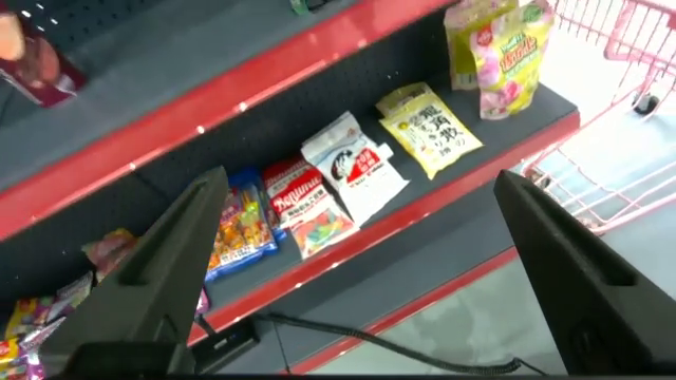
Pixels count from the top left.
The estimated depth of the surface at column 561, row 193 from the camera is 112.5 cm.
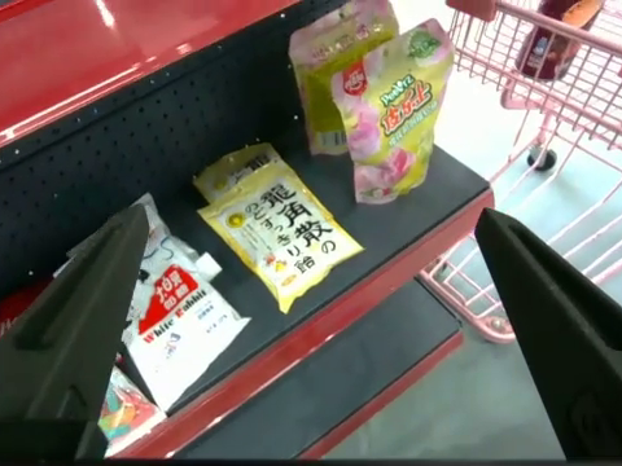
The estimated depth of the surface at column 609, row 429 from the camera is 8.0 cm.
